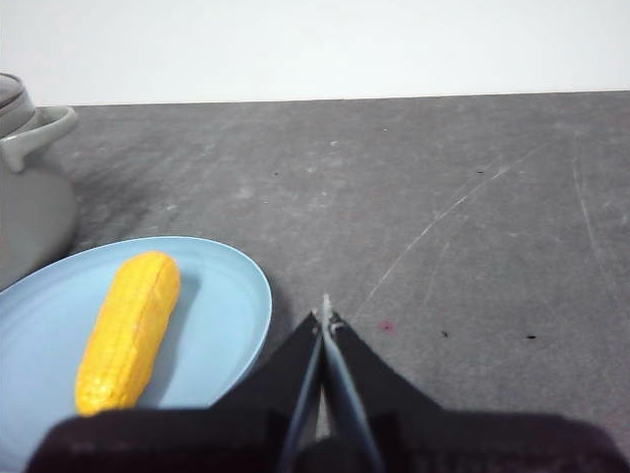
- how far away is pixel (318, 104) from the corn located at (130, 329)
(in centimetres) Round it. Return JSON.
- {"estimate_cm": 55}
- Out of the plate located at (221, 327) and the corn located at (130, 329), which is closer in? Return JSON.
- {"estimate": "corn"}
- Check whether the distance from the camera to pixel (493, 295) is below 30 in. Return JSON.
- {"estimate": true}
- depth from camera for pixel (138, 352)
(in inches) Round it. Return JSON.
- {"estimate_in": 10}
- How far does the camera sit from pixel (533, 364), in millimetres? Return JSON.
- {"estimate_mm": 264}
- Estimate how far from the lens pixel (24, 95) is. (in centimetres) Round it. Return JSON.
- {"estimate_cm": 35}
